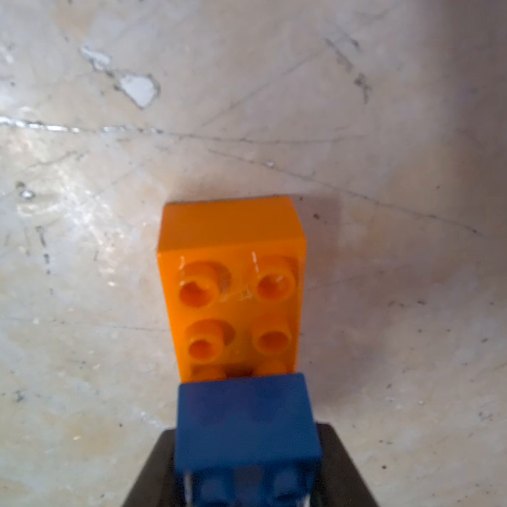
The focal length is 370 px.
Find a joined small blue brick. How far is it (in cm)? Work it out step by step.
Position in the image: (248, 442)
Endpoints: (174, 462), (320, 447)
Size in pixels = sqrt((320 - 174)^2 + (462 - 447)^2) = 147 px
Physical size ≈ 3.1 cm
Depth = focal length * physical size / size in pixels = 370 * 3.1 / 147 = 7.8 cm
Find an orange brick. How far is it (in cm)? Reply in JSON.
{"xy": [230, 245], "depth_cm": 7.8}
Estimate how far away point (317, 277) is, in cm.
11.0
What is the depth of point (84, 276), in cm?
10.1
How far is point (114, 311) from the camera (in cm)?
10.9
